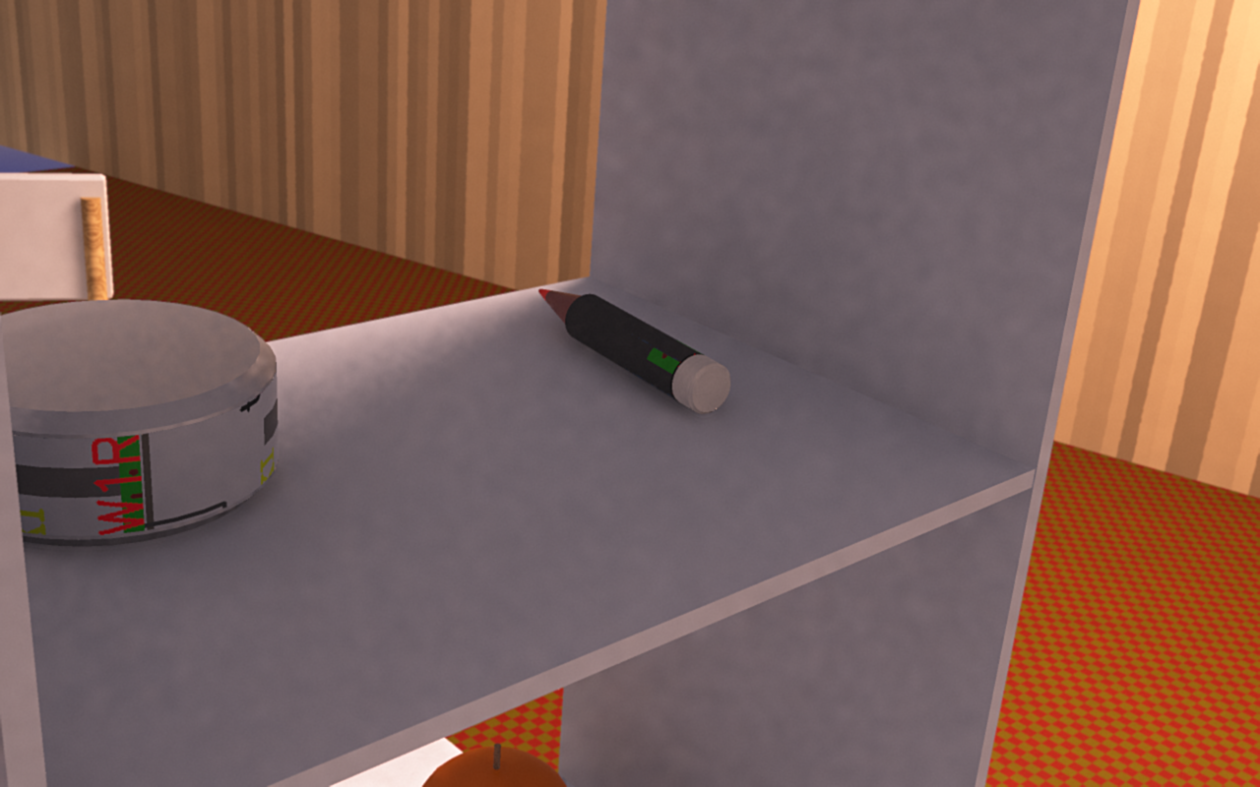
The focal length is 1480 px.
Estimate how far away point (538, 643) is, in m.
0.33
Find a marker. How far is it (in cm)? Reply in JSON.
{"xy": [643, 350], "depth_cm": 46.3}
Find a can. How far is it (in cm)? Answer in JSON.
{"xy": [135, 418], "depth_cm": 34.2}
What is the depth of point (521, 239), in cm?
436.5
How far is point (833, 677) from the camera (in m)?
0.51
